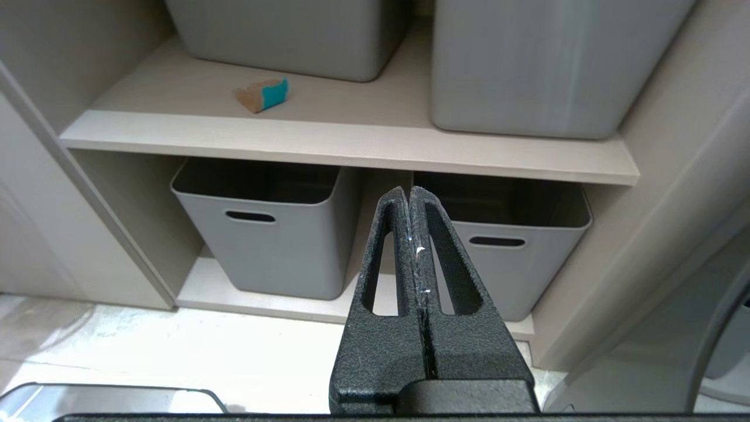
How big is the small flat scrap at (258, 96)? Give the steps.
Real span ≈ 7.5 cm
Opposite edges: (240, 103), (289, 87)
Span in pixels = sqrt((289 - 240)^2 + (103 - 87)^2) = 52 px
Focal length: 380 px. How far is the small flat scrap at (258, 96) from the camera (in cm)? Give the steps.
Distance = focal length * real span / span in pixels = 380 * 7.5 / 52 = 54.8 cm
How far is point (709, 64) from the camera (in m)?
0.34
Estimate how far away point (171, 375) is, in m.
0.70
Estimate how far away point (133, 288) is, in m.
0.72
